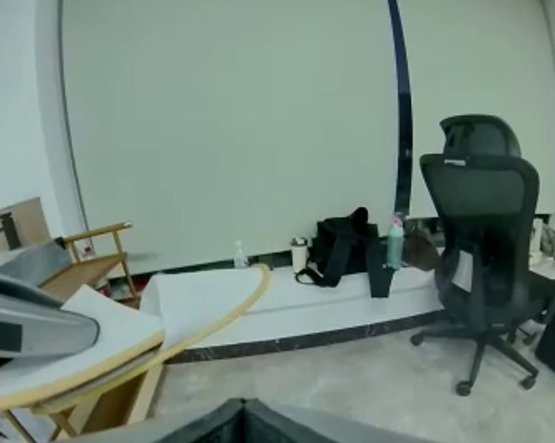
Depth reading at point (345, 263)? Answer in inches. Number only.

44.0

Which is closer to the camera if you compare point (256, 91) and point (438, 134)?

point (256, 91)

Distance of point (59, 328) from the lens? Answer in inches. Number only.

4.5

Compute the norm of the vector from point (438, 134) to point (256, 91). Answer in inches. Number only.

41.5

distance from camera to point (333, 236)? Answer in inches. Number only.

48.0

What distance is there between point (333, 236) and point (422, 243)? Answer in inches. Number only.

20.6

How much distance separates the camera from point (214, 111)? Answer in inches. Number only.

45.9

